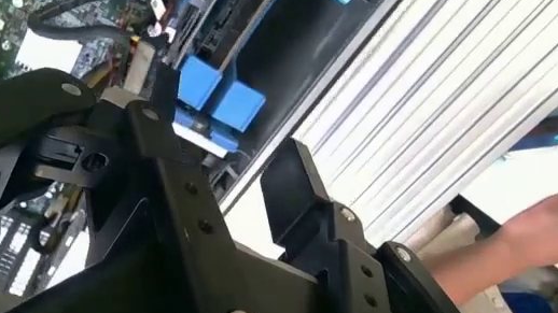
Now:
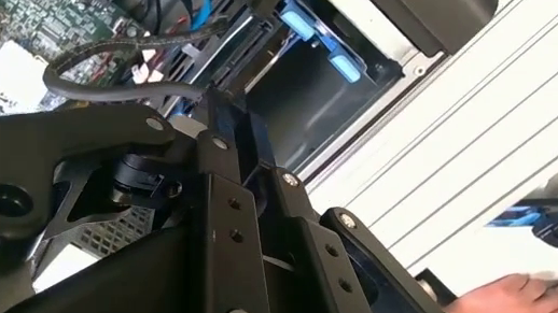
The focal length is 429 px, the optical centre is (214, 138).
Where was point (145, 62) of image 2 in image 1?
[158, 21]
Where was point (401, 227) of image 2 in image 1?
[429, 155]
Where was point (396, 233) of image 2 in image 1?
[425, 162]
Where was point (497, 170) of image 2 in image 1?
[521, 86]
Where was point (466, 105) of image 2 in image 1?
[482, 24]
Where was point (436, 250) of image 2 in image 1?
[468, 174]
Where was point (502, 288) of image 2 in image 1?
[547, 210]
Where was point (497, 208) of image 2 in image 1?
[526, 125]
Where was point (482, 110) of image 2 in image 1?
[498, 26]
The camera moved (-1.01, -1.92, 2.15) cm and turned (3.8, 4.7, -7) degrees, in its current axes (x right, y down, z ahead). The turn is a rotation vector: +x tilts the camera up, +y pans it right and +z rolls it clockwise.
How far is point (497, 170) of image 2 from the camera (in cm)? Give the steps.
Match in image 1: (521, 86)
Lens distortion: small
Corrected for the turn = (521, 86) rotated by (-3.8, -4.7, 7) degrees = (472, 150)
Parallax in x = 472 - 497 = -25 px
Pixels from centre = 472 - 214 = 258 px
Depth = (focal length · move right - pixels from centre · move ahead) / parallax = (429 · (-1.01) - 258 · 2.15) / (-25) = (-433.29 - 554.7) / (-25) = -987.99 / (-25) = 39.5 cm
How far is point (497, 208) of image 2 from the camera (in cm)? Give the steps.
Match in image 1: (526, 125)
Lens distortion: small
Corrected for the turn = (526, 125) rotated by (-3.8, -4.7, 7) degrees = (474, 187)
Parallax in x = 474 - 497 = -23 px
Pixels from centre = 474 - 214 = 260 px
Depth = (focal length · move right - pixels from centre · move ahead) / parallax = (429 · (-1.01) - 260 · 2.15) / (-23) = (-433.29 - 559) / (-23) = -992.29 / (-23) = 43.1 cm
